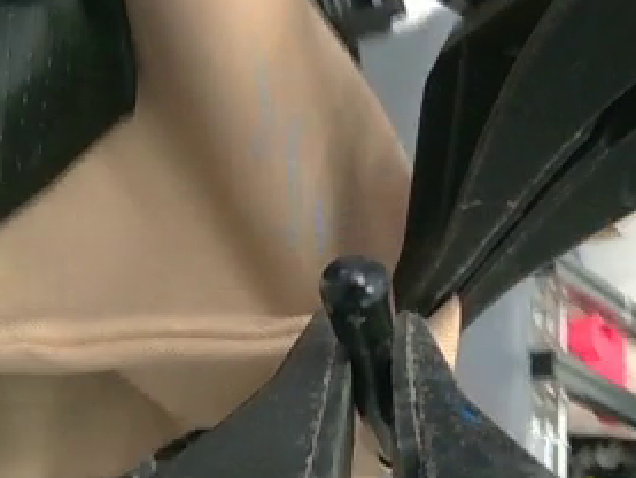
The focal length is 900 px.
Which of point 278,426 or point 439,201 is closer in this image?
point 278,426

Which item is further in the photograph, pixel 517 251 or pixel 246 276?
pixel 246 276

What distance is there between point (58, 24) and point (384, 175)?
0.104 metres

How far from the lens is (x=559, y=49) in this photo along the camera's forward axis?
158mm

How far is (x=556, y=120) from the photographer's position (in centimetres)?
17.1

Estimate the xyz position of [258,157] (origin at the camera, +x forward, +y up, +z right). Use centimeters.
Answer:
(23.9, 2.1, -1.5)

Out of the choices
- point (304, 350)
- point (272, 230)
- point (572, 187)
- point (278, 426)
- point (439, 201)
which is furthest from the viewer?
point (272, 230)

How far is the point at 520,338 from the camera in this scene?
84.7 cm

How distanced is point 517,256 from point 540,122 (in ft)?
0.110

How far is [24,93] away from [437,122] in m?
0.122

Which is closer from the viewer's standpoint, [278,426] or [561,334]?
[278,426]

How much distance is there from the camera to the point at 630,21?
0.477 ft

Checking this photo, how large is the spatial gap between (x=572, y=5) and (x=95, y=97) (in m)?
0.160

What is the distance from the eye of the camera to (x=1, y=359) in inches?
8.31

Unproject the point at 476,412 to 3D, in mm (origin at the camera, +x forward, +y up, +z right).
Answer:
(98, -19, 18)

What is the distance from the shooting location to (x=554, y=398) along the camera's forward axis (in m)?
0.861

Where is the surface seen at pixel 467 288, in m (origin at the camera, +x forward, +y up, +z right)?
(0.201, -0.011, 0.034)

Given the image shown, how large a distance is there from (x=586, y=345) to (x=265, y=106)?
0.771 m

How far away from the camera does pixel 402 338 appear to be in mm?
128

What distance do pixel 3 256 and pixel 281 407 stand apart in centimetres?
17.1

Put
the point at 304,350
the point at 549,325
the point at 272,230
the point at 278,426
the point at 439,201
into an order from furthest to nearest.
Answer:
the point at 549,325, the point at 272,230, the point at 439,201, the point at 304,350, the point at 278,426

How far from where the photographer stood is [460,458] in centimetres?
8.5

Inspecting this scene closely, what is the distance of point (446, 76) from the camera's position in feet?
0.675
